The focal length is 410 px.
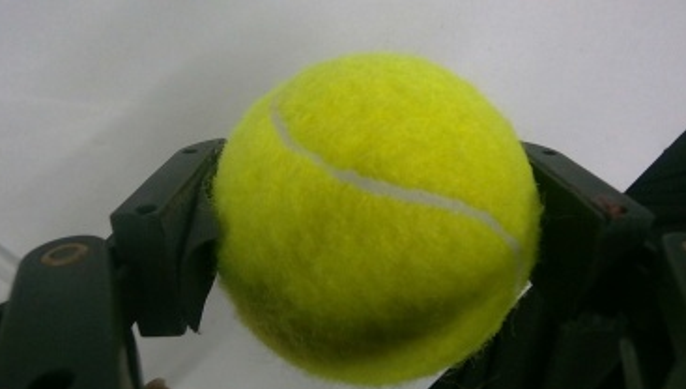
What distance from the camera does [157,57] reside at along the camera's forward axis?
0.139 metres

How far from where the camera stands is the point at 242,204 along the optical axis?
6.2 cm

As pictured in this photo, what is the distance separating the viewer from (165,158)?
14.4 cm

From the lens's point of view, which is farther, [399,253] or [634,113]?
[634,113]

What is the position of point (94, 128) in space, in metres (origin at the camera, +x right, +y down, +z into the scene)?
(-0.084, -0.023, 0.137)

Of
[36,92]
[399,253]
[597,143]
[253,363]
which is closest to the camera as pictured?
[399,253]

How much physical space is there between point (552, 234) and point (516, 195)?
13 mm

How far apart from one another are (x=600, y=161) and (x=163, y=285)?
20.3 cm

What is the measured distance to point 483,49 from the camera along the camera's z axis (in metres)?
0.169

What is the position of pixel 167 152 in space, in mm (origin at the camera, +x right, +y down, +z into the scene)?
(-62, -15, 144)

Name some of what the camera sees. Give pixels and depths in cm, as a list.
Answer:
- fuzzy yellow-green tennis ball (374, 216): 5.5 cm

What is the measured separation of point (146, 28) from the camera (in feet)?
0.449

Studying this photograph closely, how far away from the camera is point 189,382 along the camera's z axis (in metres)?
0.159

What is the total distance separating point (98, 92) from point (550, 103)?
0.597ft

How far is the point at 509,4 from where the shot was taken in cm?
16.9

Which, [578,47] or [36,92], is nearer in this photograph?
[36,92]

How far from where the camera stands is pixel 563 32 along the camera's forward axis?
7.01 inches

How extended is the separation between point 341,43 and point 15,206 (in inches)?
4.96
